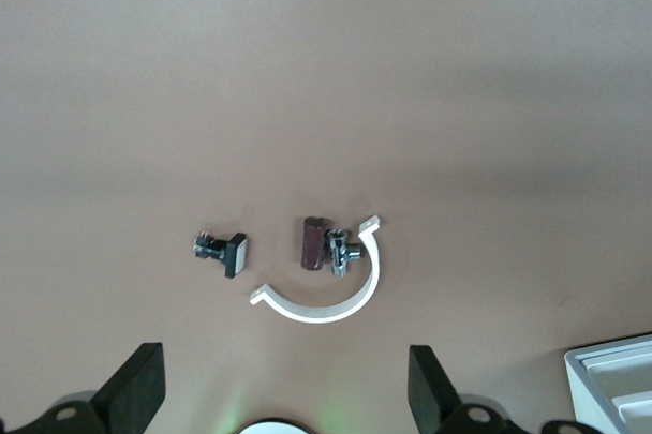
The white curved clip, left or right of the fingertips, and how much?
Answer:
16 mm to the right
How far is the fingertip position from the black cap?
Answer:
Approximately 365 mm
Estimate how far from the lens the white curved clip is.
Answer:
Approximately 553 mm
